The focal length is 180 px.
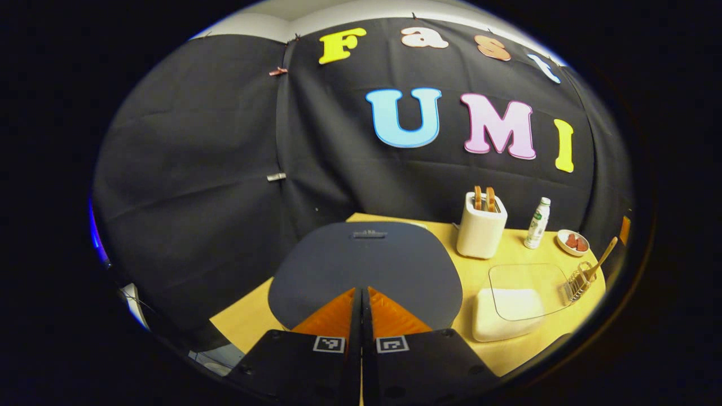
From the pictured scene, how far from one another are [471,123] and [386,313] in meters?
0.807

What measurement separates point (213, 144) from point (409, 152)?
33.27 inches

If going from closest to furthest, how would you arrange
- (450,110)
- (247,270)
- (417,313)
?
(417,313), (450,110), (247,270)

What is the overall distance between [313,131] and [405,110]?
45.3cm

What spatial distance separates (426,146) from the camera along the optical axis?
0.683 m

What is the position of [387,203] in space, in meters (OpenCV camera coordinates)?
(0.125, -0.010, 0.815)

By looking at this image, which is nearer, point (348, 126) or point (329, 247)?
point (329, 247)

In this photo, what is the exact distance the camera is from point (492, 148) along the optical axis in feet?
1.883

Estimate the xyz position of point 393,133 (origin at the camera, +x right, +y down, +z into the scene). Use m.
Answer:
(0.142, -0.341, 0.697)

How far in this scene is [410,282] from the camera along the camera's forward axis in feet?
0.519

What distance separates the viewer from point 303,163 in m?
0.881

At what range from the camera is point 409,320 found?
8.7 centimetres

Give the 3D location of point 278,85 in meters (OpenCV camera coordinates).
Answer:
(-0.472, -0.794, 0.748)

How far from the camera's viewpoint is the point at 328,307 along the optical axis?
0.348 ft

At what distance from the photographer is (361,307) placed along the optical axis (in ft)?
0.358

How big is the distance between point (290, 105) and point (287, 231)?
0.811m

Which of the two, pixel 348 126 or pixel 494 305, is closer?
pixel 494 305

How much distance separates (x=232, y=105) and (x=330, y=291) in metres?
0.924

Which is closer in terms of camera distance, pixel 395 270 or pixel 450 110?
pixel 395 270

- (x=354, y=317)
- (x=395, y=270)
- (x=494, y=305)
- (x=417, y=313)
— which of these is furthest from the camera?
(x=494, y=305)

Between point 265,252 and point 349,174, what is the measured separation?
631 millimetres

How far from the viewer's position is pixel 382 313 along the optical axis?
3.86 inches

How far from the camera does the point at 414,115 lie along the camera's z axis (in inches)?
25.49
